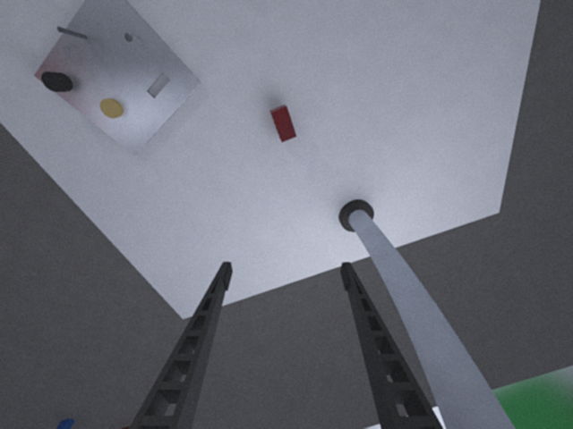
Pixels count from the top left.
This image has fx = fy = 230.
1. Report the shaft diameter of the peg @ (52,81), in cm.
2.8
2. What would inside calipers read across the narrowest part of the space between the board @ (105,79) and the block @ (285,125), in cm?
13.1
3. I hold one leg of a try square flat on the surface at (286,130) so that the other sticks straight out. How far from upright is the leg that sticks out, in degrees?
0
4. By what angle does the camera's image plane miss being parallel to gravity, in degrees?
60
